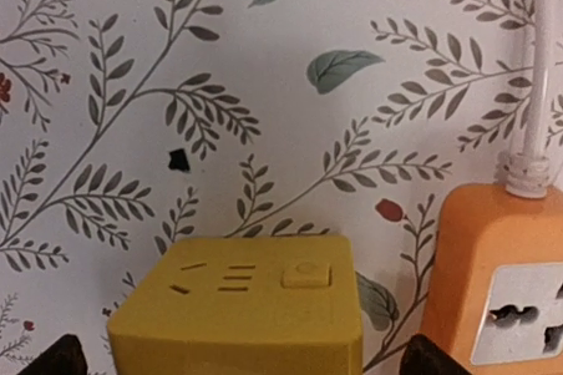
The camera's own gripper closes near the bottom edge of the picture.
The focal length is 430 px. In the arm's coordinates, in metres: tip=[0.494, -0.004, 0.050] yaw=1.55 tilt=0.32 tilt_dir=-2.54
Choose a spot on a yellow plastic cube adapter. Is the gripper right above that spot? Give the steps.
Yellow plastic cube adapter: pixel (237, 340)
Spot straight below the gripper: (244, 364)
Error right in the image ~ 0.000 m
Error up in the image ~ 0.013 m
Image right, in the arm's axes = (cos(yaw), sin(yaw)) = (cos(1.55), sin(1.55)) = (0.021, 1.000)
Image up, in the arm's axes = (-sin(yaw), cos(yaw)) = (-1.000, 0.021)
Move = error right * image right + error up * image up = 0.000 * (0.021, 1.000) + 0.013 * (-1.000, 0.021) = (-0.013, 0.000) m
New position = tip + move = (0.494, -0.004) + (-0.013, 0.000) = (0.481, -0.004) m
Distance to move = sqrt((-0.013)**2 + 0.000**2) = 0.013 m
Lined up (within 0.02 m)? 0.013 < 0.02, so yes
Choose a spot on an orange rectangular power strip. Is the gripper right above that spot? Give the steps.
Orange rectangular power strip: pixel (518, 262)
Spot straight below the gripper: (244, 364)
Error right in the image ~ 0.072 m
Error up in the image ~ 0.020 m
Image right, in the arm's axes = (cos(yaw), sin(yaw)) = (cos(1.55), sin(1.55)) = (0.021, 1.000)
Image up, in the arm's axes = (-sin(yaw), cos(yaw)) = (-1.000, 0.021)
Move = error right * image right + error up * image up = 0.072 * (0.021, 1.000) + 0.020 * (-1.000, 0.021) = (-0.018, 0.072) m
New position = tip + move = (0.494, -0.004) + (-0.018, 0.072) = (0.476, 0.068) m
Distance to move = sqrt((-0.018)**2 + 0.072**2) = 0.074 m
Lined up (within 0.02 m)? 0.074 >= 0.02, so no
